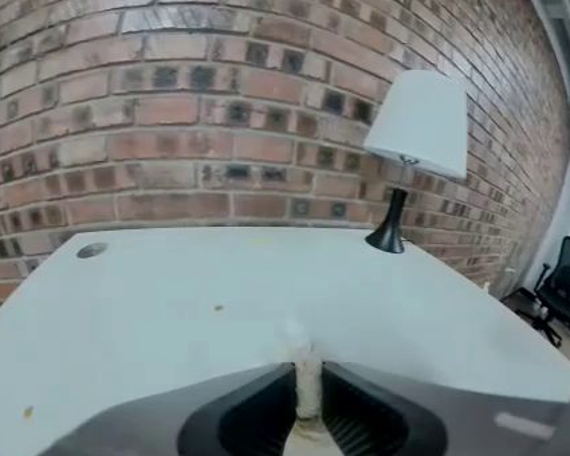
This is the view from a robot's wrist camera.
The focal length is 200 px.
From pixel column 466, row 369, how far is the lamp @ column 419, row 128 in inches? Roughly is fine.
14 inches
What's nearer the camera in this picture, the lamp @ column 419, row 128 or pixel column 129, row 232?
the lamp @ column 419, row 128
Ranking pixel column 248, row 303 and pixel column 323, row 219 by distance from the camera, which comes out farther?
pixel column 323, row 219
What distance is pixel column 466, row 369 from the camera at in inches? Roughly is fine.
5 inches
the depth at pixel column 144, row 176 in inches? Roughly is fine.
14 inches
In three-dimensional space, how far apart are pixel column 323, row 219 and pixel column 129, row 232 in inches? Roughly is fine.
17 inches
